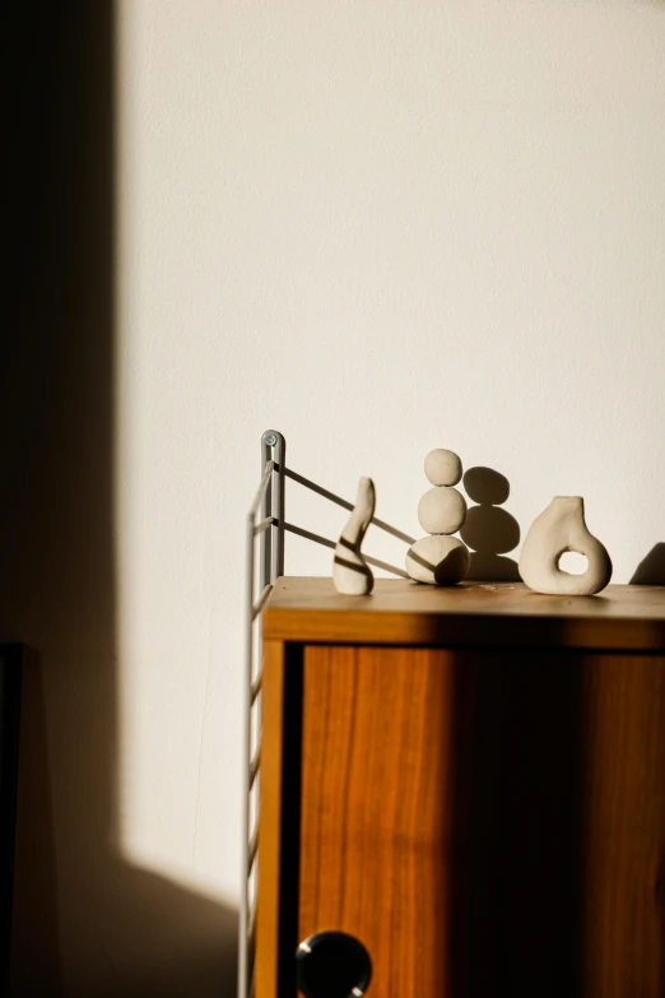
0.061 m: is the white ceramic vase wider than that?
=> yes
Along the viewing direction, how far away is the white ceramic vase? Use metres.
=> about 1.44 m
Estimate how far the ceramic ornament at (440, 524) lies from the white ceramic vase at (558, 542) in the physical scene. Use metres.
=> about 0.13 m
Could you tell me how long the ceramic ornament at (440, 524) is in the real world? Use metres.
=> about 0.15 m
